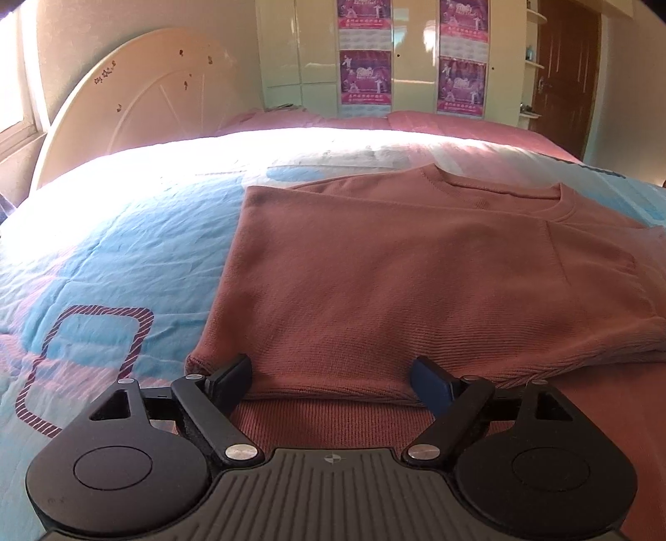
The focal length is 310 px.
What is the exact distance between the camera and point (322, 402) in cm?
14.4

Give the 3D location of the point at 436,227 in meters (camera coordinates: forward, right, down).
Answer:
(0.234, 0.079, -0.052)

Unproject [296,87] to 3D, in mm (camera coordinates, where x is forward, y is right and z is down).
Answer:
(2055, -305, -1625)

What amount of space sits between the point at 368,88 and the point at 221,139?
209.1cm

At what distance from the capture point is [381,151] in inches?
14.74

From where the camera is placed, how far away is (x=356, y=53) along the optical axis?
6.033 feet

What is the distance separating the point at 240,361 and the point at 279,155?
0.333 metres

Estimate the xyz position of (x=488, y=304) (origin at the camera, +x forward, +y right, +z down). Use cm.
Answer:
(17.4, 9.3, 0.7)

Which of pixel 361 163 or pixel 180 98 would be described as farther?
pixel 180 98

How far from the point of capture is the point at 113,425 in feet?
0.200

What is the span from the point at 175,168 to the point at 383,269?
36.1 cm

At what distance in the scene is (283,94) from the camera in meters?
2.098

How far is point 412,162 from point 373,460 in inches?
13.97

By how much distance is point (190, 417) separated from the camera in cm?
7.6

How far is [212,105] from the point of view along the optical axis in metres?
1.332

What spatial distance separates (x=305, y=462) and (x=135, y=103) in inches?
48.51

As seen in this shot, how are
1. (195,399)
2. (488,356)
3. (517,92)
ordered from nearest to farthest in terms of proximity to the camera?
(195,399) < (488,356) < (517,92)

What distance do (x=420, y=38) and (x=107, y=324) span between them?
8.492ft

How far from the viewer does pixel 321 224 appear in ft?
0.804

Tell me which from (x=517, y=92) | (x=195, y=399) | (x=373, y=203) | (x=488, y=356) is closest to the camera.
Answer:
(x=195, y=399)

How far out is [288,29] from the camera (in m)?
1.711

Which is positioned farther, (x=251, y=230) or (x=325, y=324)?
(x=251, y=230)

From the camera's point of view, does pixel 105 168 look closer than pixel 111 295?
No
